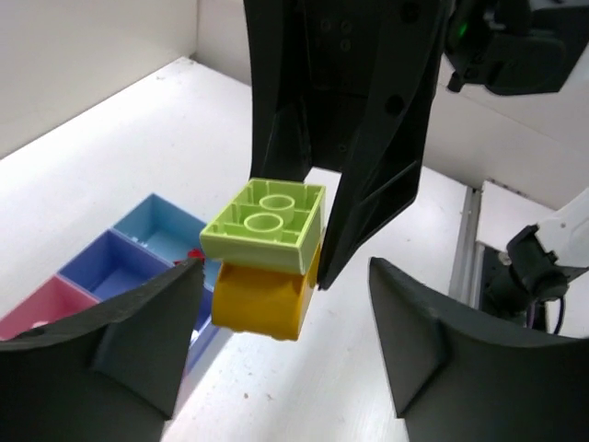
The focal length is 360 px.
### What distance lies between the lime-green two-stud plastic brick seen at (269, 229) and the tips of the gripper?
3.0 centimeters.

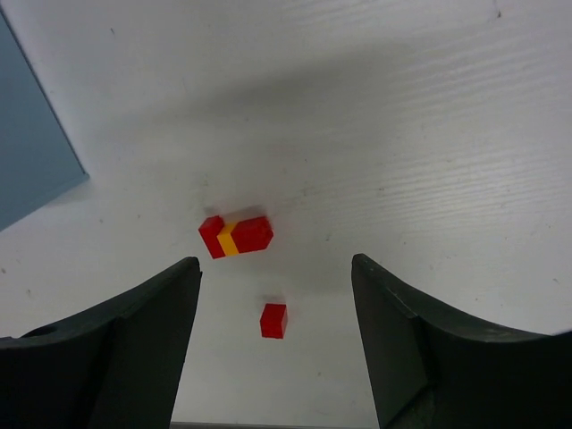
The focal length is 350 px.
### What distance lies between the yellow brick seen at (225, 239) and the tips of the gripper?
8.5 centimeters.

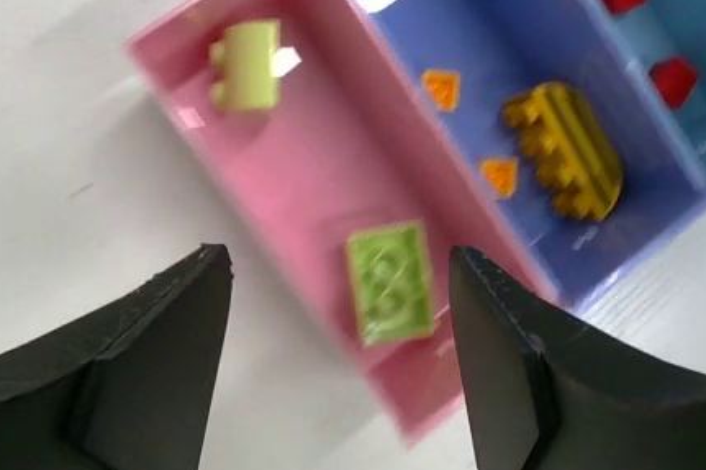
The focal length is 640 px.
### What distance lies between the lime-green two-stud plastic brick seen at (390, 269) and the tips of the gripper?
12.3 centimeters.

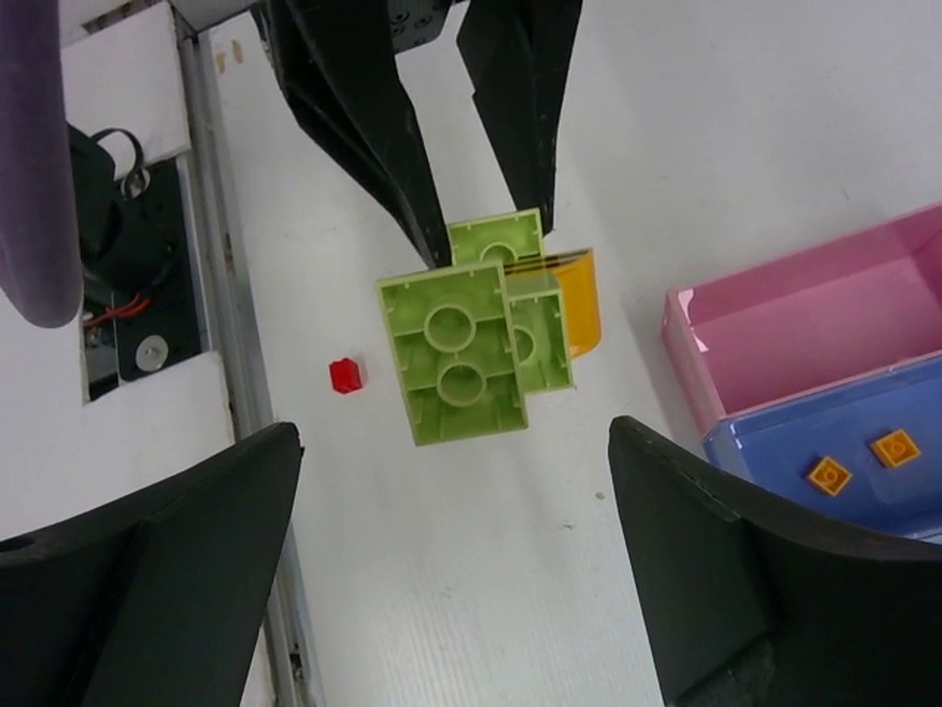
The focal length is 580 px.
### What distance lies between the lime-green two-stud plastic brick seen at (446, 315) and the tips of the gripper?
3.0 centimeters.

